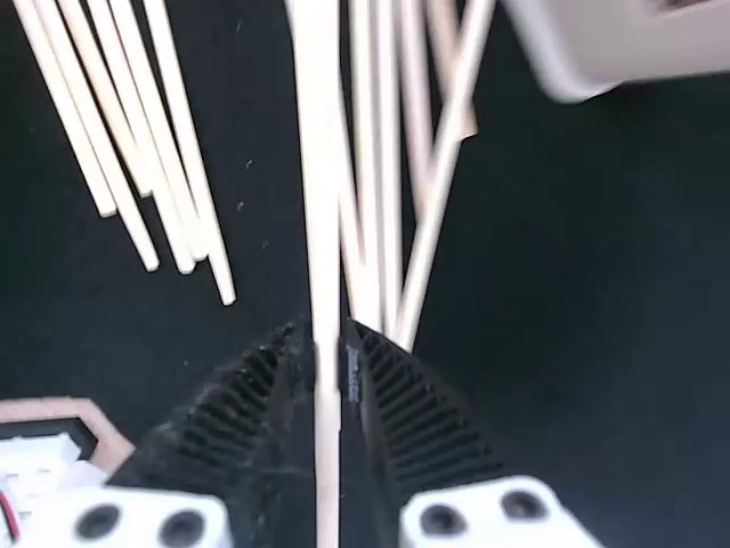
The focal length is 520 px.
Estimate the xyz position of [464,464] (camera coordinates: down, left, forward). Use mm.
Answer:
(33, -17, 86)

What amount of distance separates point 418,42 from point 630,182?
4.34 inches

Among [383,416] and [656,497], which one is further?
[656,497]

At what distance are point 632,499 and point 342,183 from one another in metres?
0.22

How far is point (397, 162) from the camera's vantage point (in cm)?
20.1

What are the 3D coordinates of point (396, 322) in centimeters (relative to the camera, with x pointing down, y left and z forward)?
(2.3, -1.6, 21.6)

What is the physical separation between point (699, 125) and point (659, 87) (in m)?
0.03

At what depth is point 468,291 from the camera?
0.722 ft

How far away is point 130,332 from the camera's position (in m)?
0.19

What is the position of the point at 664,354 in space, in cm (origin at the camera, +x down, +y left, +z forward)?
(4.2, -14.6, 24.9)

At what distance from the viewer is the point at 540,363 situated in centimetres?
23.5

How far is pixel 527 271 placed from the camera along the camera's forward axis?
0.22 metres

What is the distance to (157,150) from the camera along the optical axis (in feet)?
0.59

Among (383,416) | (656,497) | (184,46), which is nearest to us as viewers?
(383,416)

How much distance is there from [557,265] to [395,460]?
162mm

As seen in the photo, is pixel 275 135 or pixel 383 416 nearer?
pixel 383 416

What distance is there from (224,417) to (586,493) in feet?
0.75

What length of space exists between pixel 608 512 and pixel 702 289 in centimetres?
12.0

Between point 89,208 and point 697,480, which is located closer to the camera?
point 89,208

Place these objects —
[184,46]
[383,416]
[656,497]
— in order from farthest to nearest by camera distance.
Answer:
[656,497] > [184,46] > [383,416]

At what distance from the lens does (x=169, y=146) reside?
0.593 ft

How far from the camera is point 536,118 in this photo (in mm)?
209

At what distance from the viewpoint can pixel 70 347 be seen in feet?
0.62
